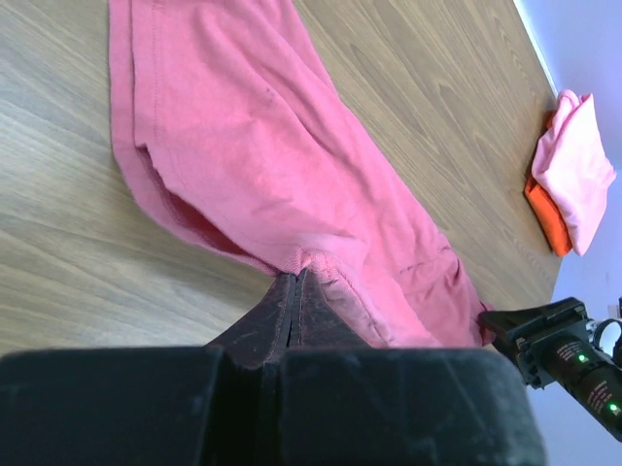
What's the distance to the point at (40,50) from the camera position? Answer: Approximately 22.5 cm.
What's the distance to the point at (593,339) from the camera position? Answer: Approximately 43.6 cm.
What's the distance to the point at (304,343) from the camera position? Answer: Approximately 8.0 cm.
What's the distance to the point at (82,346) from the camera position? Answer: Approximately 25.2 cm.
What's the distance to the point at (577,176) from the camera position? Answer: Approximately 67.2 cm.
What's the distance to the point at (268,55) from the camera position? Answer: Approximately 30.2 cm.
